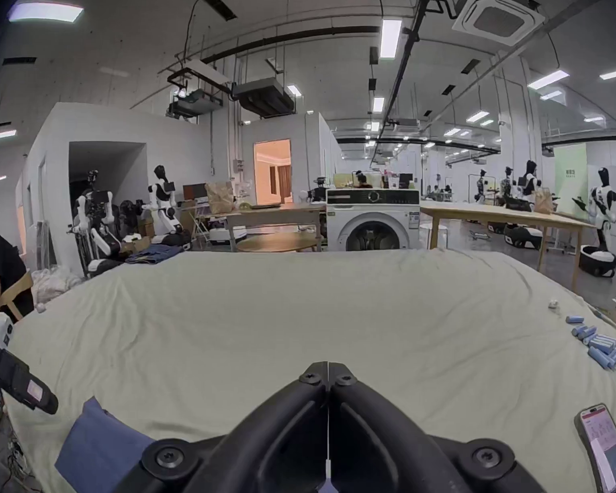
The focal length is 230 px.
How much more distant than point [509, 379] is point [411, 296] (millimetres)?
About 311 mm.

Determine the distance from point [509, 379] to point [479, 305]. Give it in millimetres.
About 252 mm.

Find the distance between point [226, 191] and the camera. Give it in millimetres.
About 1642 mm.

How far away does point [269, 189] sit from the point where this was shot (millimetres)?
About 7042 mm.

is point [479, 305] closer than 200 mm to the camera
No.

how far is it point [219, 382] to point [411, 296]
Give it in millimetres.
About 471 mm.

